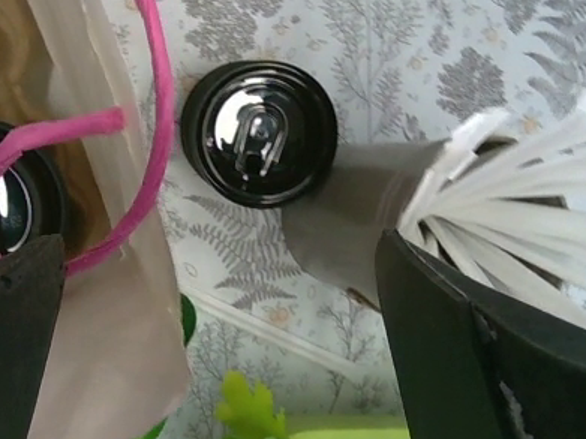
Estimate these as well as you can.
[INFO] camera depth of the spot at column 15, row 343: 4.5 in
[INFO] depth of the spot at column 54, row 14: 10.5 in
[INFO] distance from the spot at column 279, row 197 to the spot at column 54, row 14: 6.6 in
